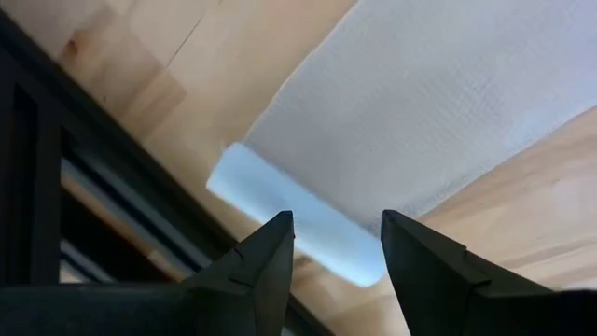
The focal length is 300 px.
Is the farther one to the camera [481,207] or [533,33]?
[481,207]

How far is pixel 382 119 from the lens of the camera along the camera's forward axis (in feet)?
0.35

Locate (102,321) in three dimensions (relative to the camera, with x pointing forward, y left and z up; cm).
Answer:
(3.6, 2.4, -1.8)

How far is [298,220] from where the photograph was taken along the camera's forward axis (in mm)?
123

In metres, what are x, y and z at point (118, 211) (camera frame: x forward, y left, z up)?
(0.125, 0.076, -0.017)

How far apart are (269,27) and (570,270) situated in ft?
0.51

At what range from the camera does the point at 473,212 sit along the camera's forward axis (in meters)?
0.12

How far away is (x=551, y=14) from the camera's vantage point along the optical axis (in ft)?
0.28

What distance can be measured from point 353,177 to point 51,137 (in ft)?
0.35

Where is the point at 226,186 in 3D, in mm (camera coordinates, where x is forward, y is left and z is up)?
(117, 29, -6)

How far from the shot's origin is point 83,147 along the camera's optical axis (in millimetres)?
110

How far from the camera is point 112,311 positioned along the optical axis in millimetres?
36

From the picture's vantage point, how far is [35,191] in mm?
89

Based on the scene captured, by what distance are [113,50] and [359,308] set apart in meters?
0.16

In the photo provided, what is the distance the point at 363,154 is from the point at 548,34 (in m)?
0.07

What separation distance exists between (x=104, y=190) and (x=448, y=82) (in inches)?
5.28

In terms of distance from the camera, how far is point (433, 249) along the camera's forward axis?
0.232 feet

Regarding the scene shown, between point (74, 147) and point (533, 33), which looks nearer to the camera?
point (533, 33)

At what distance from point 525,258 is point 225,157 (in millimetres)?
132

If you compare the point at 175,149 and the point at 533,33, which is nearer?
the point at 533,33

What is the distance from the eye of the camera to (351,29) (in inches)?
3.76
